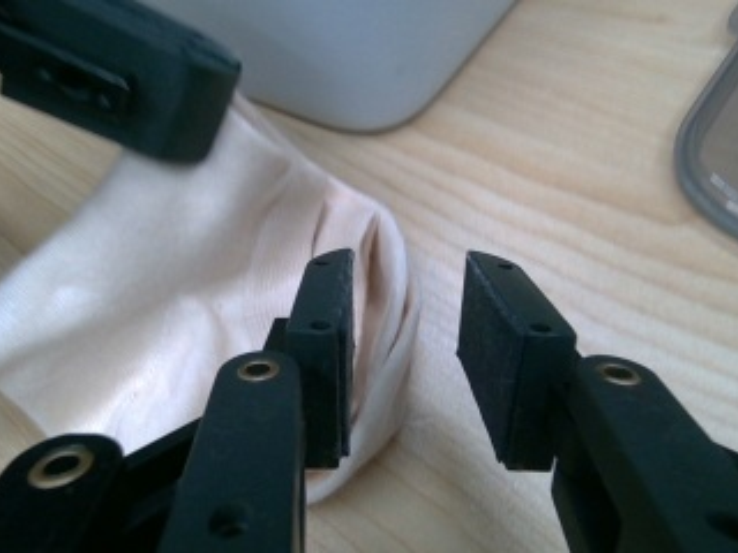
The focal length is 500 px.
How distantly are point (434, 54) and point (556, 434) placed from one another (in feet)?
0.465

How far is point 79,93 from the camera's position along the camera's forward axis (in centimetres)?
9.4

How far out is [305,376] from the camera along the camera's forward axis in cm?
7.4

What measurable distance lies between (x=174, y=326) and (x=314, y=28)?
0.097m

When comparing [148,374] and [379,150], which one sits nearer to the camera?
[148,374]

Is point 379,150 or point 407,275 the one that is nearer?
point 407,275

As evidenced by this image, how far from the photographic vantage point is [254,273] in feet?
0.409

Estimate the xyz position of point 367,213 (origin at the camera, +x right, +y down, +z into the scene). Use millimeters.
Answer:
(0, -18, 145)

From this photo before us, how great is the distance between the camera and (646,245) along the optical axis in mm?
150

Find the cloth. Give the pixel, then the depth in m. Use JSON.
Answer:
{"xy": [167, 286], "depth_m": 0.122}

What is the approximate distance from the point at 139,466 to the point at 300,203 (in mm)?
80

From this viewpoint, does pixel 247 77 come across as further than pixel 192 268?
Yes

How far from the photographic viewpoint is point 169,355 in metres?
0.109

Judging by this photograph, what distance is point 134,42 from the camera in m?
0.091

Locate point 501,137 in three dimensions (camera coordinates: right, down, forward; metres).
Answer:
(0.048, -0.050, 0.181)

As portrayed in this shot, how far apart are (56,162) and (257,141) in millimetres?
125

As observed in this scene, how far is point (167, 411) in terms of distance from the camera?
4.08 inches

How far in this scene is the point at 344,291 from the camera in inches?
3.42
